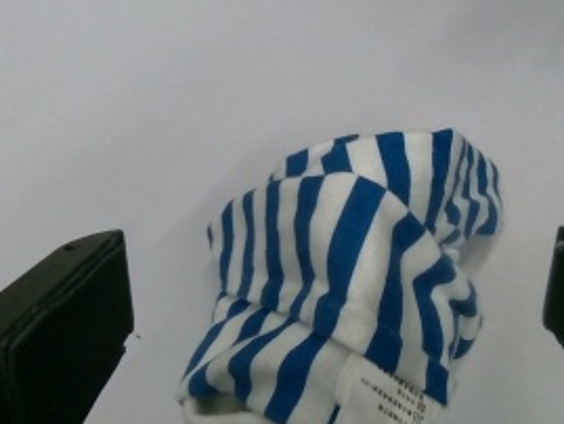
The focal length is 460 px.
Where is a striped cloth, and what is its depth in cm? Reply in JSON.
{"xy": [336, 242], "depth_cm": 12.4}
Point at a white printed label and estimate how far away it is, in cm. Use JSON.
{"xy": [386, 414], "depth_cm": 11.0}
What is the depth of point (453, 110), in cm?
25.2
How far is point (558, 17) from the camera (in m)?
0.283
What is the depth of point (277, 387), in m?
0.124
